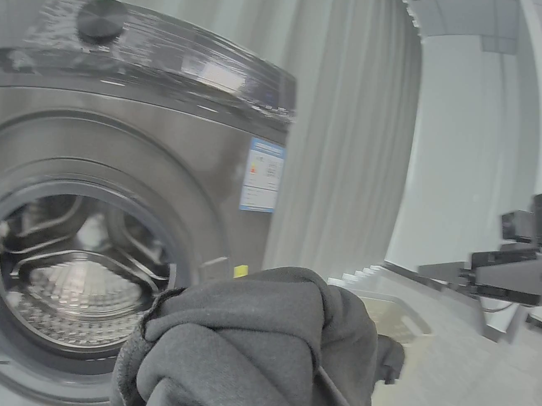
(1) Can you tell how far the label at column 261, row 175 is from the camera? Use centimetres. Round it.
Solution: Roughly 33 centimetres
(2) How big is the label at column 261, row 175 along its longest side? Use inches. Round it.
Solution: Roughly 4 inches
